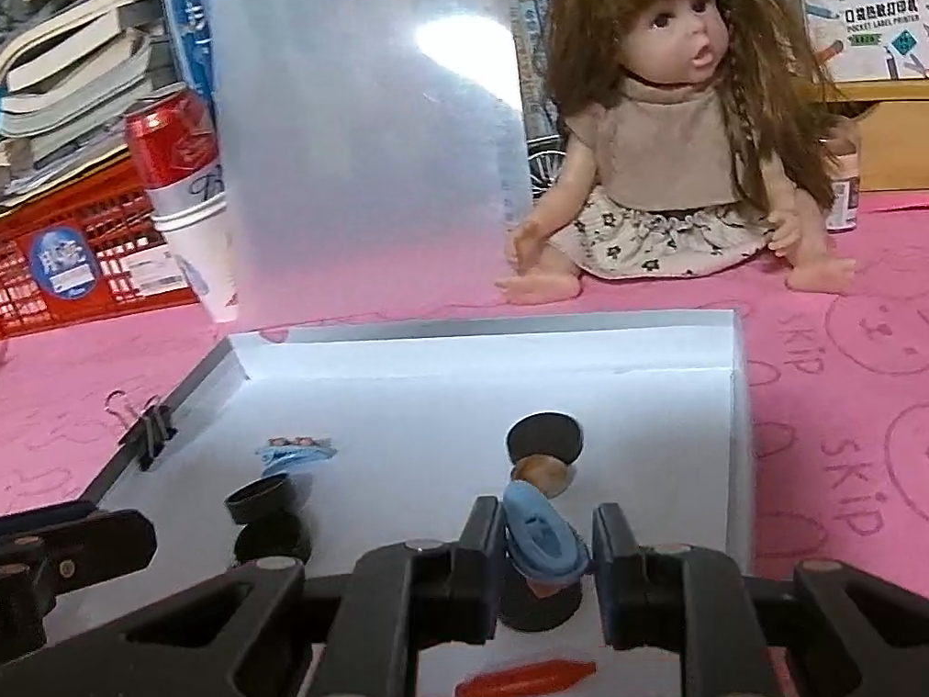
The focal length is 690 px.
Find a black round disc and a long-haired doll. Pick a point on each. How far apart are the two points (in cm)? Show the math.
Black round disc: pixel (556, 434), depth ≈ 29.9 cm
Long-haired doll: pixel (684, 83), depth ≈ 36.6 cm
Gap in the image plane ≈ 20.4 cm
Depth gap = 36.6 - 29.9 = 6.7 cm
Distance = √(gap in the image plane² + depth gap²) = √(20.4² + 6.7²) = 21.5 cm
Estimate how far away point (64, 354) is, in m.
0.516
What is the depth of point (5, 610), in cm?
10.2
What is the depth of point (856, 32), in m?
0.406
